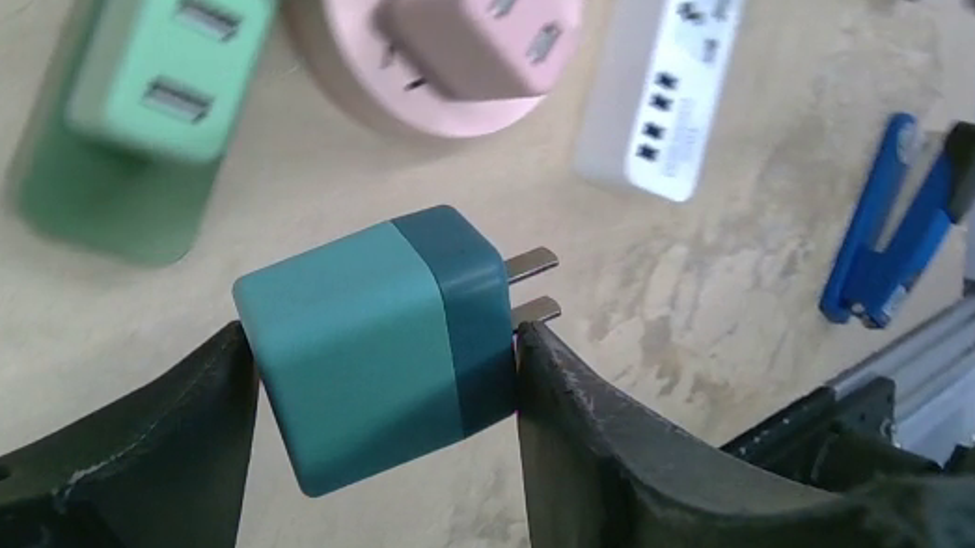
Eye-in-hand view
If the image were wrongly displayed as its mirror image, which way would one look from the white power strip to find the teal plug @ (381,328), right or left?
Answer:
Right.
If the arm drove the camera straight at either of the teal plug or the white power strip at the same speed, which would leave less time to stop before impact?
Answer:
The teal plug.
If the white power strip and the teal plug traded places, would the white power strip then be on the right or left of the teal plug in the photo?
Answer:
Left.
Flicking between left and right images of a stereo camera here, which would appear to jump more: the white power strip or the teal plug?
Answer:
The teal plug.
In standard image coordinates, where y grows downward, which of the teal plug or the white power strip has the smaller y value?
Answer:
The white power strip.
